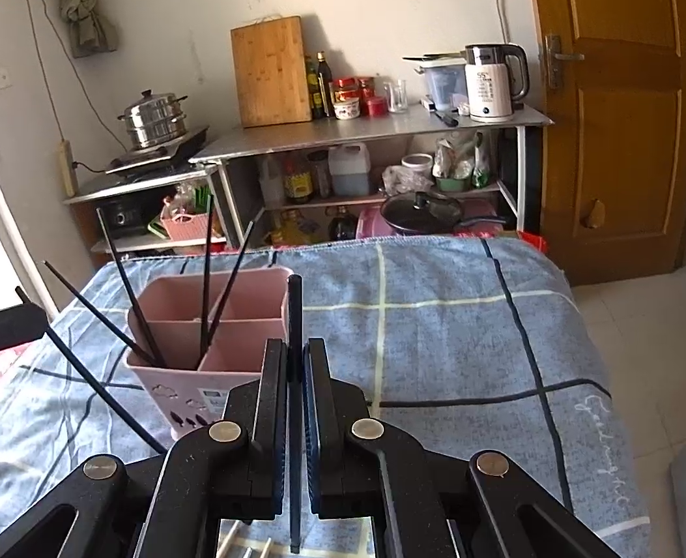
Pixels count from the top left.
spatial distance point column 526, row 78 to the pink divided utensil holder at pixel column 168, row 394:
1.215 m
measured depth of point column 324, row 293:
0.538 m
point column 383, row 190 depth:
1.585 m
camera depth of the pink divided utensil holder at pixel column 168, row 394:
0.315 m
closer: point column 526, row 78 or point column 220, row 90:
point column 526, row 78
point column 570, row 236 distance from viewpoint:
1.379 m
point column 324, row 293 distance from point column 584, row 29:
1.249 m
